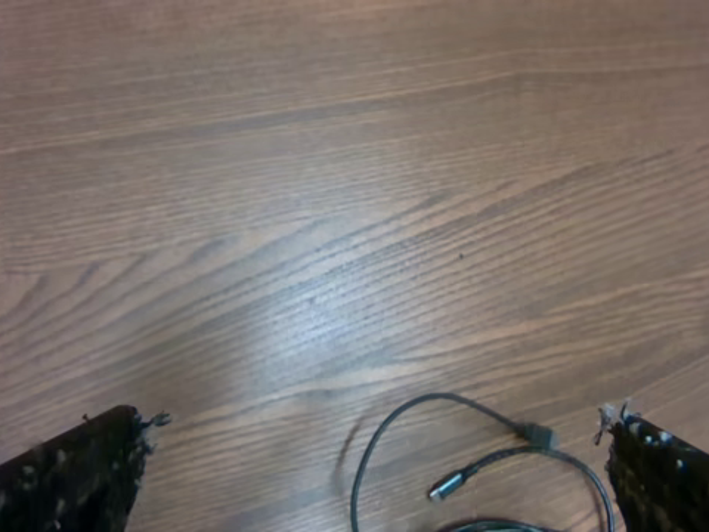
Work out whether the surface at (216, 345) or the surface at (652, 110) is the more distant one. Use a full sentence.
Out of the surface at (216, 345) and the surface at (652, 110), the one further from the camera is the surface at (652, 110).
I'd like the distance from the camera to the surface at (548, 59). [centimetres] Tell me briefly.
The surface at (548, 59) is at a depth of 45.6 cm.
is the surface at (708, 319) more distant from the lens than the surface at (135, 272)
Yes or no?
yes
